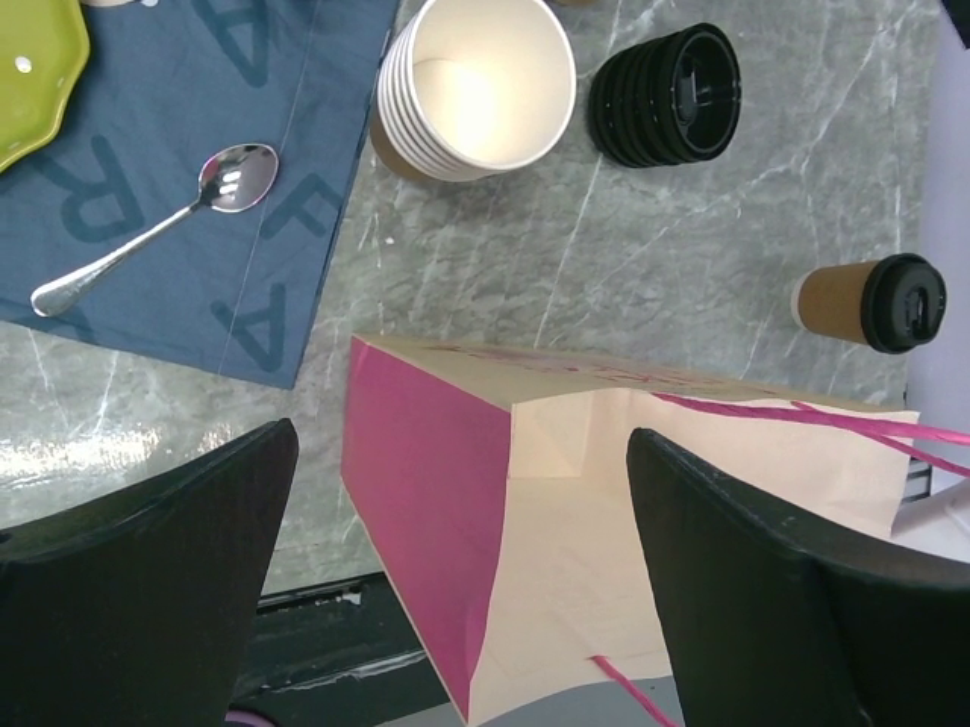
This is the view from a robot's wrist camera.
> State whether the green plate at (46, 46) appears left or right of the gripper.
left
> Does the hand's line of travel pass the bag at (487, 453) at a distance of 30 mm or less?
no
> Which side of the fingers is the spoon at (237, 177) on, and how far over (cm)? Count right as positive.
-15.3
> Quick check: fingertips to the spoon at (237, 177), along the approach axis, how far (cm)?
24.7
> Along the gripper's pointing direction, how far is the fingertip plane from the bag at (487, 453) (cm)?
2.3
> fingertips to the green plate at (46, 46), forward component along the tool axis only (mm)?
265
